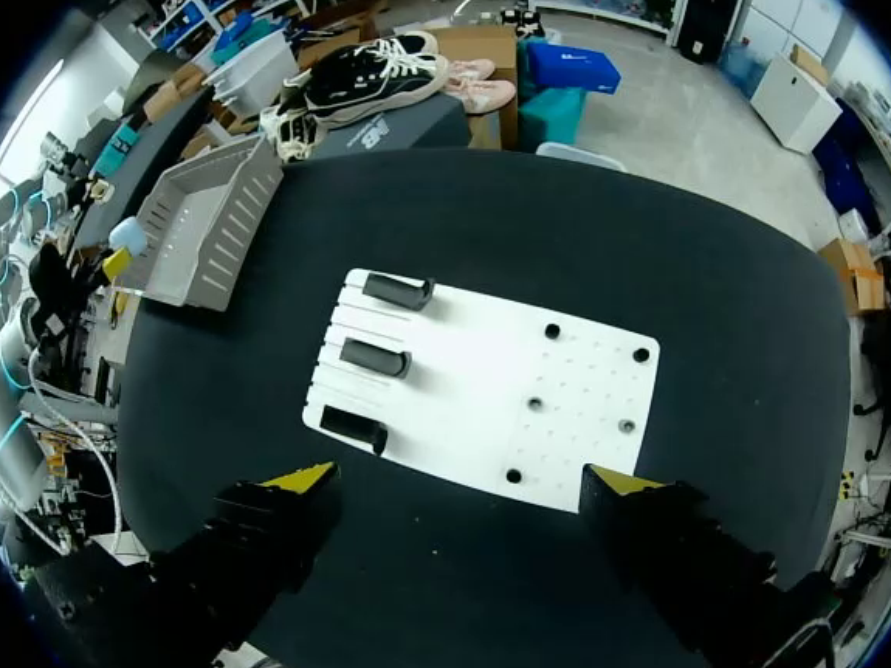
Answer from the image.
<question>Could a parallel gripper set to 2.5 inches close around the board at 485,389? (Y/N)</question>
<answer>N.</answer>
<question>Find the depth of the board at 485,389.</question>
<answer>10 inches.</answer>
